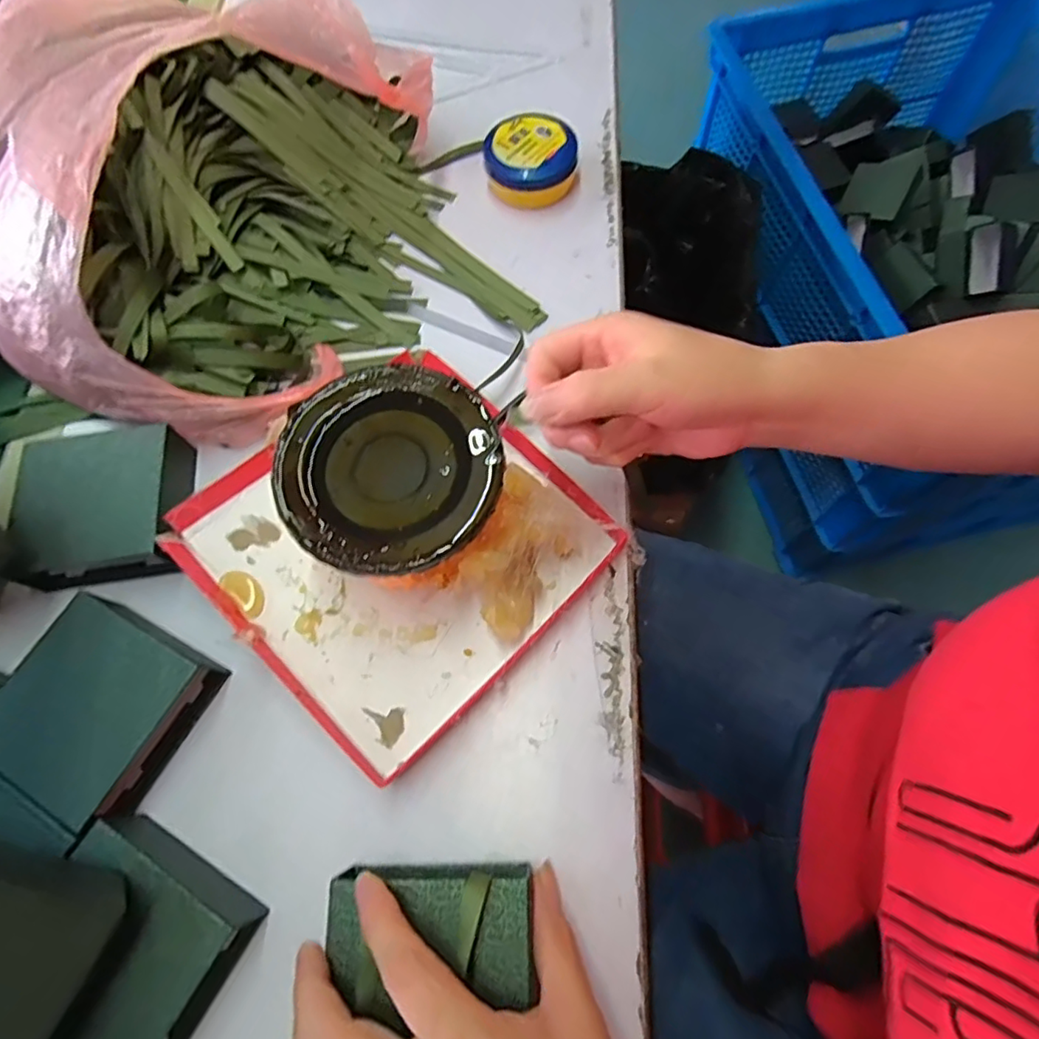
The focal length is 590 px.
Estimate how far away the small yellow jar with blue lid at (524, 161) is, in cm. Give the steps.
Opposite edges: (482, 158), (578, 158)
Physical span ~ 7.5 cm
Apparent span = 578 - 482 = 96 px
Depth = focal length * physical span / apparent span = 590 * 7.5 / 96 = 46.1 cm
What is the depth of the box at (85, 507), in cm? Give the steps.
Opposite edges: (0, 468), (195, 468)
Physical span ~ 12.3 cm
Apparent span = 195 - 0 = 195 px
Depth = focal length * physical span / apparent span = 590 * 12.3 / 195 = 37.2 cm
